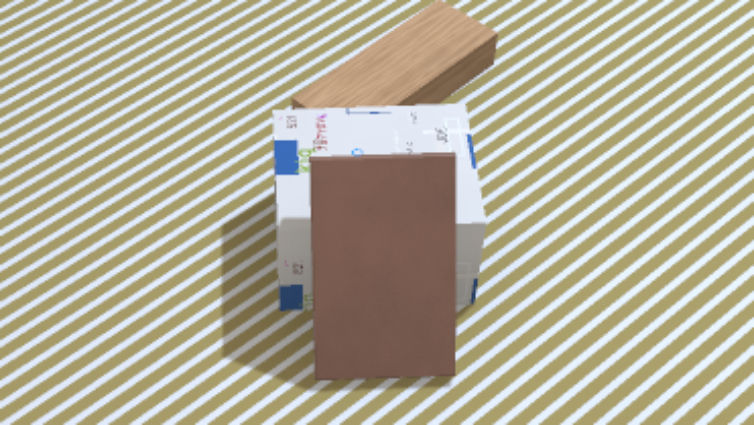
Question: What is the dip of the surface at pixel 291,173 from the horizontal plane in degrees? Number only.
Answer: 0

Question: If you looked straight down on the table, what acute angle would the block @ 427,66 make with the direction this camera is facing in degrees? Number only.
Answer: 40

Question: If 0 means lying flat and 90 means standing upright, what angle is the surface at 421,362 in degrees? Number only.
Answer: 55

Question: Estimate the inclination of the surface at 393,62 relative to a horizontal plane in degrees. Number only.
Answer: 0

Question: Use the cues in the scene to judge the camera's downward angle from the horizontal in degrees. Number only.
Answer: 46

